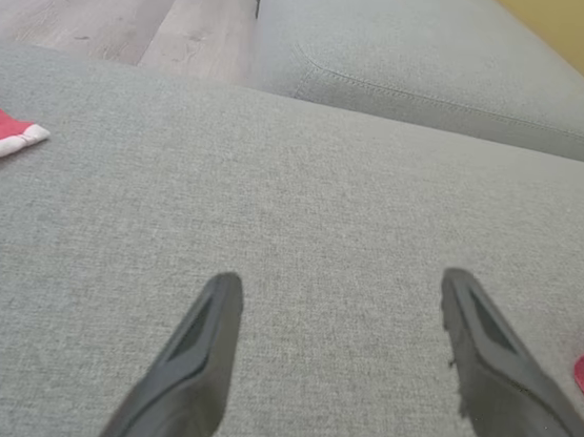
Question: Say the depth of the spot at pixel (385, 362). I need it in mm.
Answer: It's 211 millimeters away.

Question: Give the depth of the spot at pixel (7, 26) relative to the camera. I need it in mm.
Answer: Around 1295 millimeters.

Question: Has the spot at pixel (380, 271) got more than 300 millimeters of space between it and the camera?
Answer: nope

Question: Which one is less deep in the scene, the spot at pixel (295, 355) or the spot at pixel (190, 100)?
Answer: That would be the spot at pixel (295, 355).

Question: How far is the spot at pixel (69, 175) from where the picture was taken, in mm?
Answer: It's 267 millimeters away.

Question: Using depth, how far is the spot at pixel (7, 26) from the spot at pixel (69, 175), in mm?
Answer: roughly 1252 millimeters

